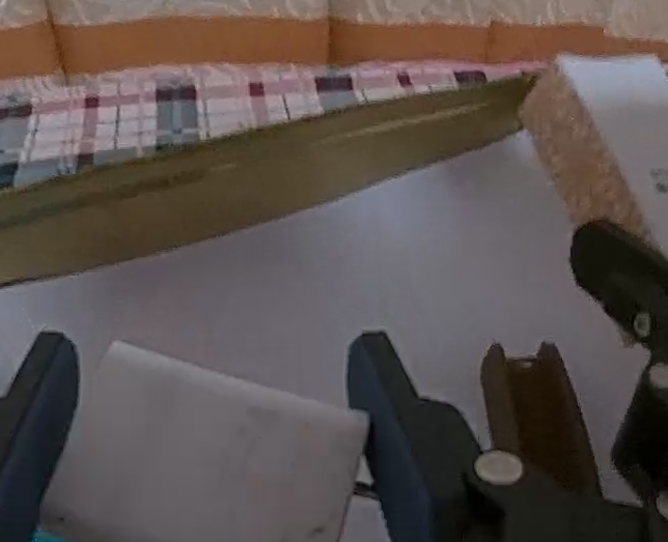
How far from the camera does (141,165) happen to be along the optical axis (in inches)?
7.61

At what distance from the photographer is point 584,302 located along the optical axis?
0.233 meters

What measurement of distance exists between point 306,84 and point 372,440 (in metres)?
0.255

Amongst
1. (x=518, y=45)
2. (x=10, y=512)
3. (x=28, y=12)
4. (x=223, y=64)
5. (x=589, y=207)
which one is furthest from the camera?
(x=518, y=45)

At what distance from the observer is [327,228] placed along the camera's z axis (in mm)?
240

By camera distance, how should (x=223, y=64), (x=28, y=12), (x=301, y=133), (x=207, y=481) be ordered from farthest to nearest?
(x=223, y=64)
(x=28, y=12)
(x=301, y=133)
(x=207, y=481)

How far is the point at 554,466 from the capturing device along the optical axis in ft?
0.540

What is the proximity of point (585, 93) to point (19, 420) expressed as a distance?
151 millimetres

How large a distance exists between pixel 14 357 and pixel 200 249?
7.7 centimetres

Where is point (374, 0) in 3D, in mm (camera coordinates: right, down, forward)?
(27, -147, 327)

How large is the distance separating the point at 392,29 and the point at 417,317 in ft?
0.648

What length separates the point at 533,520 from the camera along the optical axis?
2.90 inches

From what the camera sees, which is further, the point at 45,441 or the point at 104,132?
the point at 104,132

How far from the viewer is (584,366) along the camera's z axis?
212 millimetres

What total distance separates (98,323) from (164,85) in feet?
0.531

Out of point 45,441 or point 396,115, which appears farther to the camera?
point 396,115

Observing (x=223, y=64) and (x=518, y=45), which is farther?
(x=518, y=45)

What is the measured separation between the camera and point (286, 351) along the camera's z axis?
0.658 feet

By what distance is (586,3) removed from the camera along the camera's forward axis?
355mm

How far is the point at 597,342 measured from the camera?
22.0cm

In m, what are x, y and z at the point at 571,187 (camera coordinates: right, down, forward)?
(0.065, -0.021, 0.163)

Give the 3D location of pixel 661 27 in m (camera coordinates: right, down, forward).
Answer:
(0.244, -0.161, 0.390)

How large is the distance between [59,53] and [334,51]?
154 millimetres
